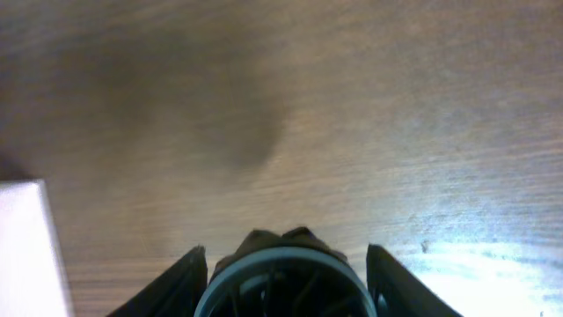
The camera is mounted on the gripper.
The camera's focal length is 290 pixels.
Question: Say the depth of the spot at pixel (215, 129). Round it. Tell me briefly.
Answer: Measured from the camera, the spot at pixel (215, 129) is 17 centimeters away.

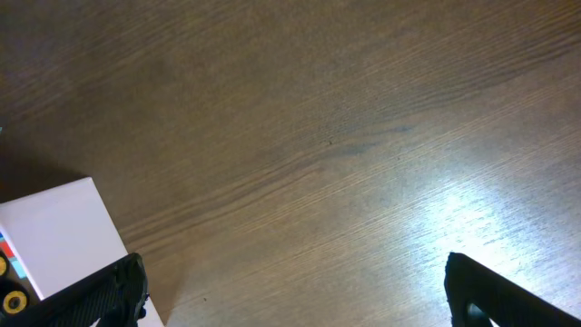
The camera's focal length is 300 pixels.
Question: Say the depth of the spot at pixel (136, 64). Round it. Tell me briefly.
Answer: Measured from the camera, the spot at pixel (136, 64) is 28 centimeters away.

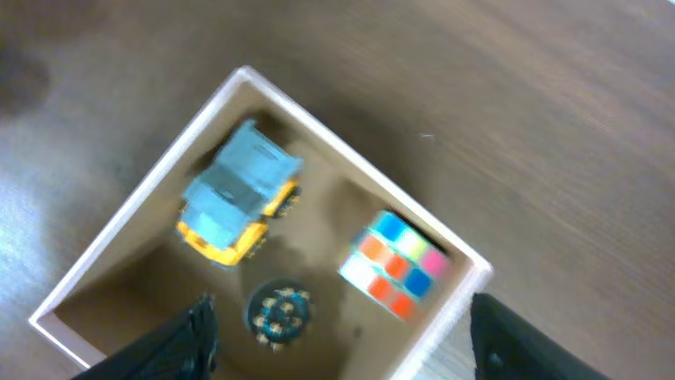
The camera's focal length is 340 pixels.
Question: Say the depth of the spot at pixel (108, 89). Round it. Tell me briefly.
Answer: Measured from the camera, the spot at pixel (108, 89) is 30 centimeters away.

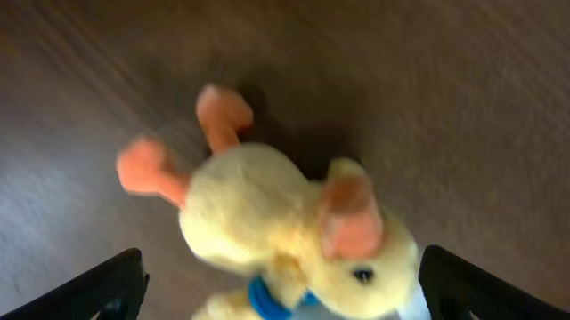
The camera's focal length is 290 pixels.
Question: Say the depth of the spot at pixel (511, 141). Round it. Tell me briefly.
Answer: Measured from the camera, the spot at pixel (511, 141) is 19 centimeters away.

